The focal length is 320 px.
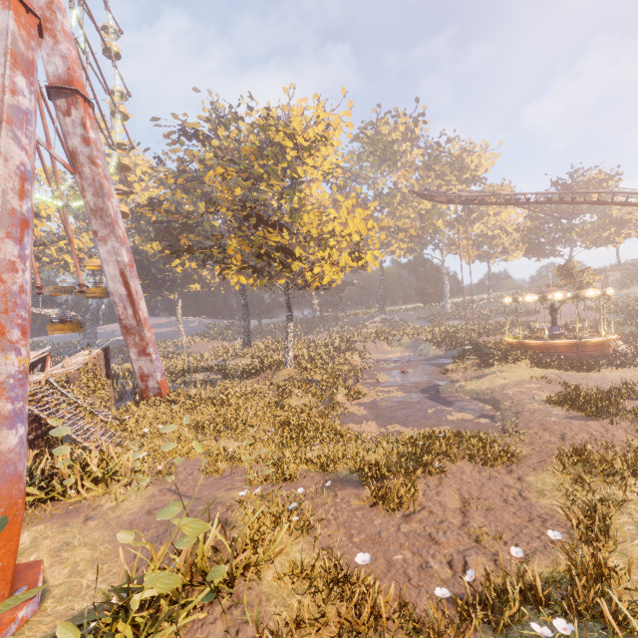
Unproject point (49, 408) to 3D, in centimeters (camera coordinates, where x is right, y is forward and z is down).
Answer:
(-966, 1142, 319)

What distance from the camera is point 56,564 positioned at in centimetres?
678

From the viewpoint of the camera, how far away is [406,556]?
603 cm

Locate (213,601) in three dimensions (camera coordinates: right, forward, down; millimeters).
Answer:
(-1700, 5156, 4568)

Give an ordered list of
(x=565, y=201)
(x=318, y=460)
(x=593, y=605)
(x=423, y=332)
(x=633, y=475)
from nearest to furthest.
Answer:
(x=593, y=605), (x=633, y=475), (x=318, y=460), (x=565, y=201), (x=423, y=332)

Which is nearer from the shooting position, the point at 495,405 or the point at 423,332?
the point at 495,405

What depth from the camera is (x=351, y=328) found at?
59.1 meters

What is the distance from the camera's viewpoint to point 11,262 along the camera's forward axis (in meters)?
7.38

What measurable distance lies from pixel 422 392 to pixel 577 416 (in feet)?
27.3

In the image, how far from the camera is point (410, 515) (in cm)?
707

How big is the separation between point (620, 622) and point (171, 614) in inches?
242

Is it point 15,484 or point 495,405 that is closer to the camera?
point 15,484

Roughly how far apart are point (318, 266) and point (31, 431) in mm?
16858

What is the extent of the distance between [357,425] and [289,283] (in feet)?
38.4

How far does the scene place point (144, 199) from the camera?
6322 centimetres

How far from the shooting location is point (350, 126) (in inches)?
852

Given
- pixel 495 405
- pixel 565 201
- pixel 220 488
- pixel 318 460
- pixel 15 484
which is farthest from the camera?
pixel 565 201

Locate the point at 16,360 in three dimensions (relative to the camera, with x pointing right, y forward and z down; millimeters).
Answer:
(-6513, 6867, 891)

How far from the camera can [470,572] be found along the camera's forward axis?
5.06 meters

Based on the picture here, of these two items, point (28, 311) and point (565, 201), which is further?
point (565, 201)

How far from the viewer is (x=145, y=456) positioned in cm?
1060

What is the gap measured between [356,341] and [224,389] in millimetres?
21635

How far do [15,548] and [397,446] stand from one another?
908 cm
